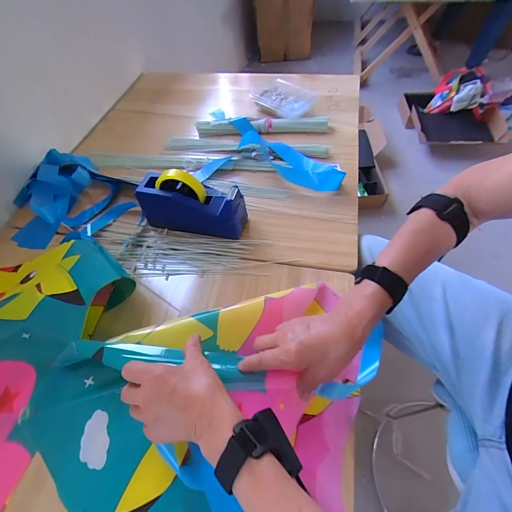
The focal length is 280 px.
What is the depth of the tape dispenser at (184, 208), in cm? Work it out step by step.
Endpoints: (135, 196), (247, 214)
True size ≈ 22.6 cm
Size in pixels = √((247 - 135)² + (214 - 196)²) = 113 px
Distance = focal length × true size / size in pixels = 280 × 22.6 / 113 = 56.0 cm
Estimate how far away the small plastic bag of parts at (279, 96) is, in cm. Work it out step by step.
Endpoints: (252, 91), (304, 115)
True size ≈ 16.7 cm
Size in pixels = √((304 - 252)² + (115 - 91)²) = 57 px
Distance = focal length × true size / size in pixels = 280 × 16.7 / 57 = 82.0 cm
